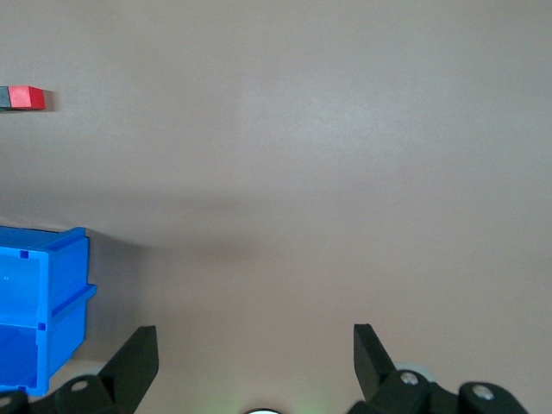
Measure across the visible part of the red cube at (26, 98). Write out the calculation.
Real size ≈ 3.9 cm
Endpoints: (26, 85), (26, 109)
Size in pixels = 109 - 85 = 24 px
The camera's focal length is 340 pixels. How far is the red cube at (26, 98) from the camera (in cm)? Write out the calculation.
Distance from the camera = focal length · real size / size in pixels = 340 · 3.9 / 24 = 55.2 cm
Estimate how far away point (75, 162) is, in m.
0.635
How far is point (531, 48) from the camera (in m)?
0.593
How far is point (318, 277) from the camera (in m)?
0.667
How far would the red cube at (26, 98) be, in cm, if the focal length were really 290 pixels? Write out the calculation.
Distance from the camera = focal length · real size / size in pixels = 290 · 3.9 / 24 = 47.1 cm
